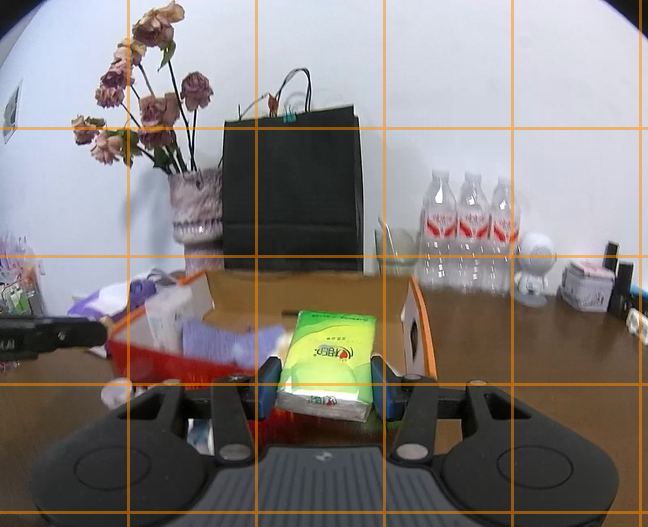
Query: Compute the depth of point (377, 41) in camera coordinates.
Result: around 42.7 centimeters
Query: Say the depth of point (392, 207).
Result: around 55.4 centimeters
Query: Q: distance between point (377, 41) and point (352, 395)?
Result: around 62.0 centimeters
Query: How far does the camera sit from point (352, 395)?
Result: around 11.4 centimeters
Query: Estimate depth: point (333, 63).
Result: around 46.8 centimeters
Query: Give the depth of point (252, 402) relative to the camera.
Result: around 8.9 centimeters
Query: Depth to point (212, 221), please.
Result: around 55.6 centimeters
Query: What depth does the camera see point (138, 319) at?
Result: around 31.1 centimeters
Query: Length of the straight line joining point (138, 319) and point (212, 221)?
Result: around 30.0 centimeters
